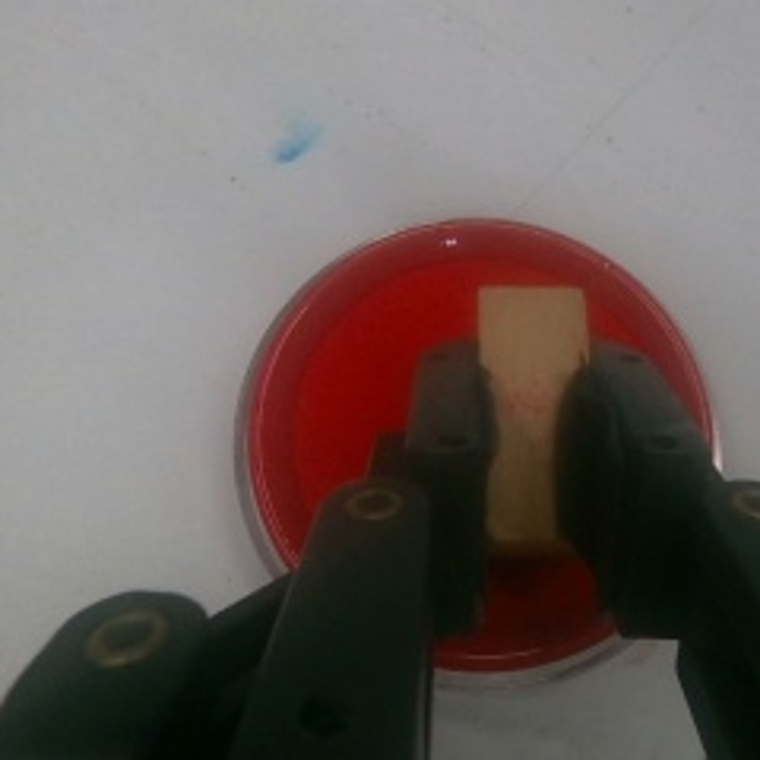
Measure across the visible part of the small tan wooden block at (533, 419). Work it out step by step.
Actual span ≈ 3.6 cm
Edges: (533, 289), (533, 552)
Span in the image = 552 - 289 = 263 px
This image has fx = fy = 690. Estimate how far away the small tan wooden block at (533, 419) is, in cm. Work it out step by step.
Distance = focal length * actual span / span in the image = 690 * 3.6 / 263 = 9.4 cm
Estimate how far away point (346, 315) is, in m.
0.118
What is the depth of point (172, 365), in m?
0.128
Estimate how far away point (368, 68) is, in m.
0.154
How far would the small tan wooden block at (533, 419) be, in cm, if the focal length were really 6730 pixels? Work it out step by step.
Distance = focal length * actual span / span in the image = 6730 * 3.6 / 263 = 92.1 cm
